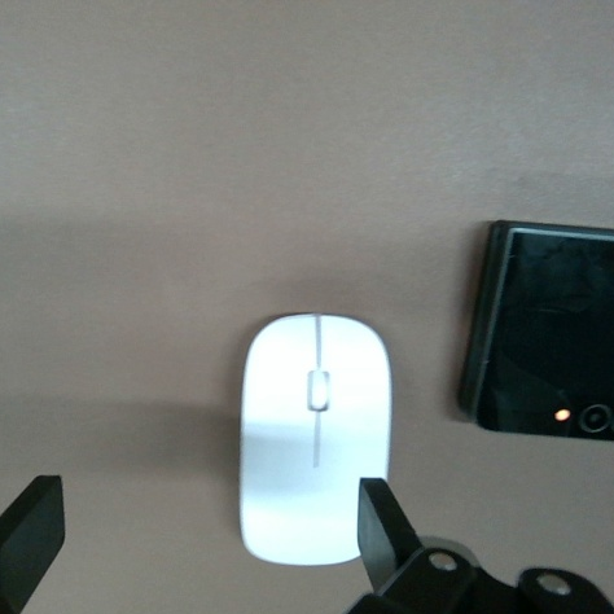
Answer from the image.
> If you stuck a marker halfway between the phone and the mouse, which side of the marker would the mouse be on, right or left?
left
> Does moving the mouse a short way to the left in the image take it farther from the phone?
yes
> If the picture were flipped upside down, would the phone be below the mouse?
yes
